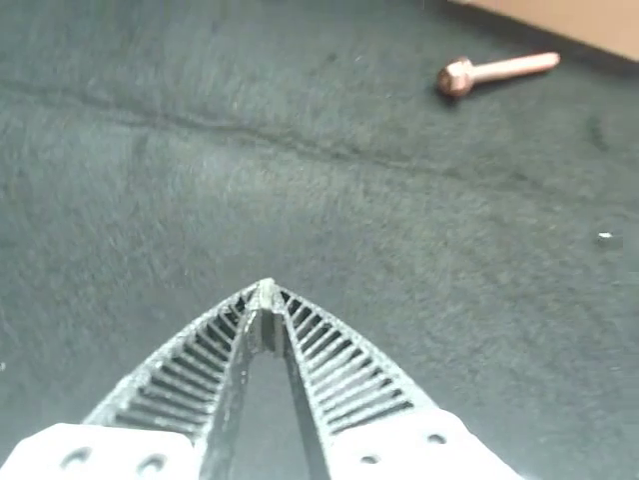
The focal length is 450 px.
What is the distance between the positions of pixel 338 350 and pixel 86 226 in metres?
0.155

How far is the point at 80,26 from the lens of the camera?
9.80 inches

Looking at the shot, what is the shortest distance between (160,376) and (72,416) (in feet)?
0.399

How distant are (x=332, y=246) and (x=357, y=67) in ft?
0.368

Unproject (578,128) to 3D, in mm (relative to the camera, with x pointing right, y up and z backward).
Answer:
(158, 62, -268)

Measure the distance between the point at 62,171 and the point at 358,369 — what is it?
0.609ft

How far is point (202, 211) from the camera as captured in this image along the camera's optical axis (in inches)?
8.56

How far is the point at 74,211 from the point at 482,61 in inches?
9.54

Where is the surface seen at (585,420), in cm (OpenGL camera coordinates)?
(12.6, -8.5, -20.7)

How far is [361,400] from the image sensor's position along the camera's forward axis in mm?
86

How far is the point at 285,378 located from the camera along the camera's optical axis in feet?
0.639

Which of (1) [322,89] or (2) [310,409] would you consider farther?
(1) [322,89]

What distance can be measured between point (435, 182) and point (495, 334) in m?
0.082

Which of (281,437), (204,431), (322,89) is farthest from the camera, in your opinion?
(322,89)

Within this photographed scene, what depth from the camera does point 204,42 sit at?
25.5 cm

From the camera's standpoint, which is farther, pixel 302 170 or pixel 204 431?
pixel 302 170

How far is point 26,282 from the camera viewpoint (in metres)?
0.196

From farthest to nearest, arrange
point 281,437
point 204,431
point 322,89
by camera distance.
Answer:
point 322,89, point 281,437, point 204,431

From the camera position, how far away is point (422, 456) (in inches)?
2.89

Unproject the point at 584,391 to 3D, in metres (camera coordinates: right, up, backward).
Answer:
(0.128, -0.073, -0.212)

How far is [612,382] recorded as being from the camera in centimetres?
21.5

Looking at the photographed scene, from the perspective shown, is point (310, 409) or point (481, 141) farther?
point (481, 141)

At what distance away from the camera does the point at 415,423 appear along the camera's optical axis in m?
0.079
